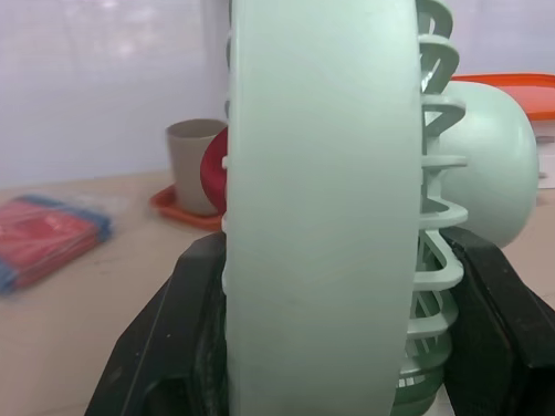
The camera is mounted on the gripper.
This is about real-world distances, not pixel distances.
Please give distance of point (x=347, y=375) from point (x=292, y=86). 4.1 centimeters
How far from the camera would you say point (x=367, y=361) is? 6.1 centimeters
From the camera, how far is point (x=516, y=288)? 6.4 centimeters
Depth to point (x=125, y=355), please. 6.0 centimeters
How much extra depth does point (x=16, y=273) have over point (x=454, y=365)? 31.8 centimeters
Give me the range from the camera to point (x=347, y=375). 6.1 centimeters
